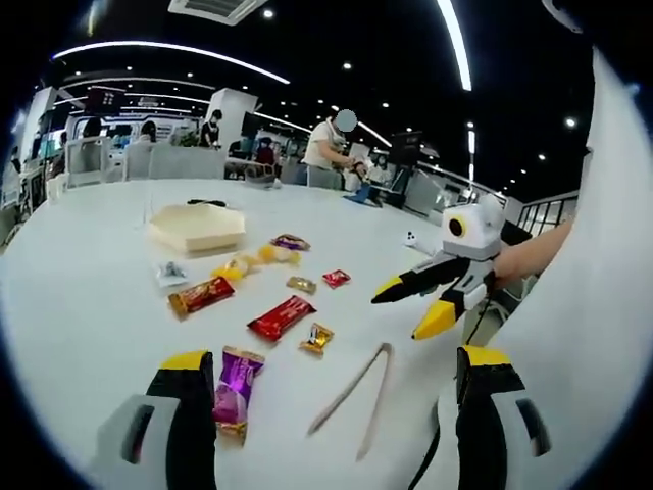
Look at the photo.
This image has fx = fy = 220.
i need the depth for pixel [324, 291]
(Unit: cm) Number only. 33.1
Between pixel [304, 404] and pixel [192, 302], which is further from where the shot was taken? pixel [192, 302]
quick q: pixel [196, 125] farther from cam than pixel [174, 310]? yes
